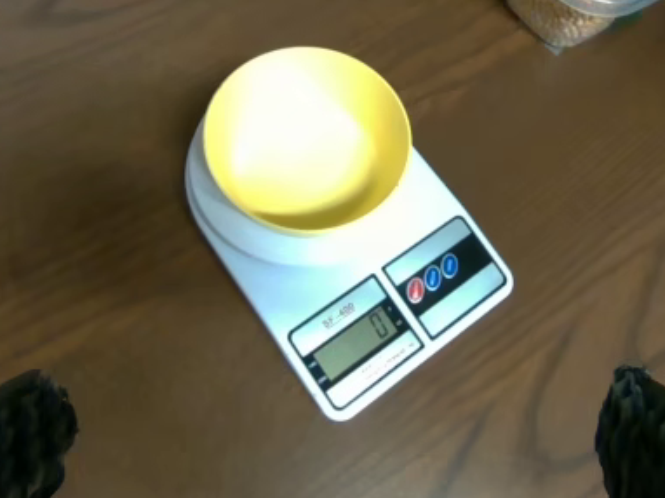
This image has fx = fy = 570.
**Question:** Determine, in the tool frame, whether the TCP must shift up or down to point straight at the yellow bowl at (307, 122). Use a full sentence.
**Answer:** To aim directly at the yellow bowl at (307, 122), the end effector must shift, in its own frame, down.

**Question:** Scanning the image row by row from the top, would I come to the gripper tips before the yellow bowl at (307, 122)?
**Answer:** No.

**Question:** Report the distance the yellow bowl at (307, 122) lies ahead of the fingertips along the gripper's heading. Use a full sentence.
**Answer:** Only counting the approach direction, the yellow bowl at (307, 122) is forward of the fingertip plane by 289 millimeters.

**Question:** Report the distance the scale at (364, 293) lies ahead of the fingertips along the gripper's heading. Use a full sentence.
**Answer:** Only counting the approach direction, the scale at (364, 293) is forward of the fingertip plane by 226 millimeters.

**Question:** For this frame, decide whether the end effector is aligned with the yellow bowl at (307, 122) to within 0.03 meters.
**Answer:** No.

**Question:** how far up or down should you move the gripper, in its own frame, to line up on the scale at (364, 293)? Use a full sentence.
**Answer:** In the gripper frame, the vertical correction needed to align with the scale at (364, 293) is 132 millimeters down.

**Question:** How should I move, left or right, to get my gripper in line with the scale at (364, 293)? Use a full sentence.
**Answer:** To grasp the scale at (364, 293), the jaws have to slide right.

